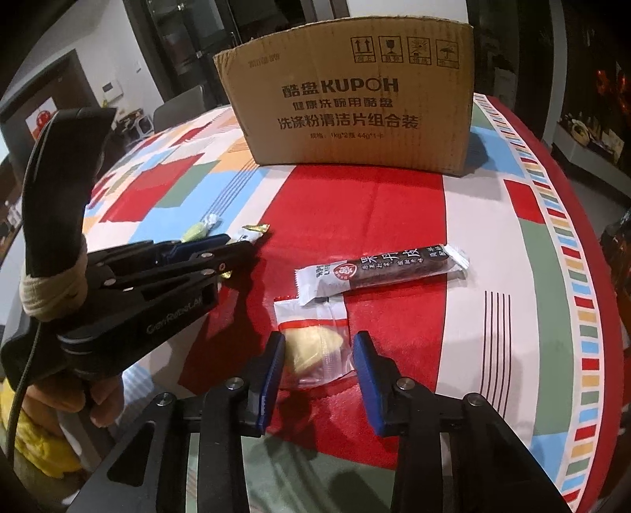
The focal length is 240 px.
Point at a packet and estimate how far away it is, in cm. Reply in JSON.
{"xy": [323, 280], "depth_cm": 14.4}
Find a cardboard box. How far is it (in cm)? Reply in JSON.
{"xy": [382, 91], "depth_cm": 15.3}
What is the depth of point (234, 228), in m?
0.21
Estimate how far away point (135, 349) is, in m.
0.07
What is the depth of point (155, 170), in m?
0.41
